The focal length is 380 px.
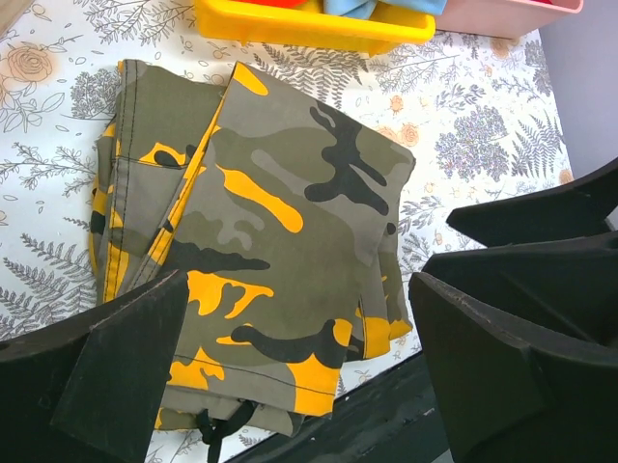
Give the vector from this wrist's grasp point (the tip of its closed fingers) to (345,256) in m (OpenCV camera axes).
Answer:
(0.042, 0.001, 0.199)

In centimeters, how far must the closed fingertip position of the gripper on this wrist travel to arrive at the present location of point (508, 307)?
10.9

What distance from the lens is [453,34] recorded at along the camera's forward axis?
497 mm

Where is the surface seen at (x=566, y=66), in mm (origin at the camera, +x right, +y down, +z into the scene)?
(432, -276, 610)

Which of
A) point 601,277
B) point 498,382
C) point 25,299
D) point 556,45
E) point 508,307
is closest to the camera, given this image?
point 498,382

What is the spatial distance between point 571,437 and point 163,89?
29.5cm

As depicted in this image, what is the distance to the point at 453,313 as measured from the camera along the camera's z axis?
10.8 cm

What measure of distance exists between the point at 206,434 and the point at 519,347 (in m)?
0.262

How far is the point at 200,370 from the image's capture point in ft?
0.902

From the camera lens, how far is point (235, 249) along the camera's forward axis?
0.301 m

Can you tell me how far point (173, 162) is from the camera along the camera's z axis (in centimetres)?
27.9

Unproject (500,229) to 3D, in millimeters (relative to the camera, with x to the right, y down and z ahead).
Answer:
(136, -4, 256)

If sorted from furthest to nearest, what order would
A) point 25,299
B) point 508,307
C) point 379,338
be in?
point 379,338 > point 25,299 > point 508,307

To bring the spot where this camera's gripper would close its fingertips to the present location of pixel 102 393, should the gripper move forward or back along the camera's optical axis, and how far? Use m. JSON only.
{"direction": "back", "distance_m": 0.062}

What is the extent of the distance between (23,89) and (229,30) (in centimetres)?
17.0

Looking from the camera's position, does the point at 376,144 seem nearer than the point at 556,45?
Yes

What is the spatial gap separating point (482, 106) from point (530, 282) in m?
0.417

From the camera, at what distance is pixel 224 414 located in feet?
0.927

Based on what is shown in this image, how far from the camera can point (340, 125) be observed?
357 mm

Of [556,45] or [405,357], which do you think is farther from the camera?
[556,45]

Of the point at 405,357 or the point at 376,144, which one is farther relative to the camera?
the point at 405,357

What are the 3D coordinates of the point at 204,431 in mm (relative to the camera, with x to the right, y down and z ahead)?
(-71, 145, 276)

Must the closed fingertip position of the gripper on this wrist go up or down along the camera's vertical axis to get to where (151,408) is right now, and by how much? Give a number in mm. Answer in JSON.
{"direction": "down", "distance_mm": 35}

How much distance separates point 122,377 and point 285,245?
0.227 meters

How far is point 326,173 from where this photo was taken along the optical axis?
34.2 centimetres

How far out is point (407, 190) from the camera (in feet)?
1.436

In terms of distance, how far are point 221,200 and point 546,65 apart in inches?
23.39
